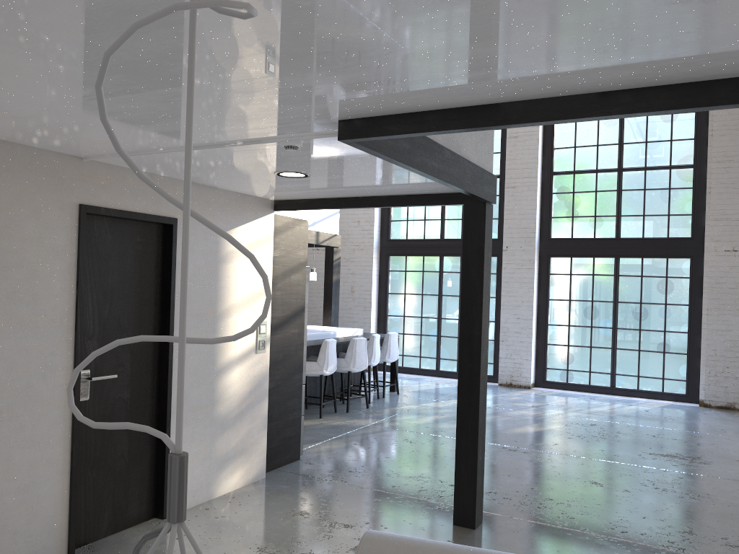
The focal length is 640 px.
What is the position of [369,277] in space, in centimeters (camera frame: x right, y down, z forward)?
(1, -18, 1202)

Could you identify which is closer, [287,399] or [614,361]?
[287,399]

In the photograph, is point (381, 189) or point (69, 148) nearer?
point (69, 148)

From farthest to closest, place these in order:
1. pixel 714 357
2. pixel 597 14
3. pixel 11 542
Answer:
1. pixel 714 357
2. pixel 11 542
3. pixel 597 14

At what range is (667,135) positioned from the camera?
9.95 meters

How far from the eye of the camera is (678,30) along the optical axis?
64.5 inches

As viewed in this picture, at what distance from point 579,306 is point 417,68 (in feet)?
30.2

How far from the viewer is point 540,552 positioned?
12.9 ft

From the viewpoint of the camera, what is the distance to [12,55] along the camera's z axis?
1993mm

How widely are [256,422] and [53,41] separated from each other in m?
3.74

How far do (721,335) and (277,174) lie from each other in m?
7.91

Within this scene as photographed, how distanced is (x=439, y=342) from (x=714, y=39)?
10114mm

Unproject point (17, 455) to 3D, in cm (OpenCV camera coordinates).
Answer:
(-185, 89, 336)

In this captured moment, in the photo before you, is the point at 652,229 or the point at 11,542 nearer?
the point at 11,542

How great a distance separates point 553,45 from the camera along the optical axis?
5.78ft

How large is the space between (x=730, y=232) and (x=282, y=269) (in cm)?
707

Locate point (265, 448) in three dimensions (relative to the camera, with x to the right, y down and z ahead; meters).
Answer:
(-0.85, 1.33, 5.26)

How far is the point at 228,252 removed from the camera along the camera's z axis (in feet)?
15.7

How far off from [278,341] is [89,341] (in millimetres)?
1911

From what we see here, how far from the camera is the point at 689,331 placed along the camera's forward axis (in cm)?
971

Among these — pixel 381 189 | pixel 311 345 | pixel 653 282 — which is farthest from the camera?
pixel 653 282

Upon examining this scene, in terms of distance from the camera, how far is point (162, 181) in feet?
13.8

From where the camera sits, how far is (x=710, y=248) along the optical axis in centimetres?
936
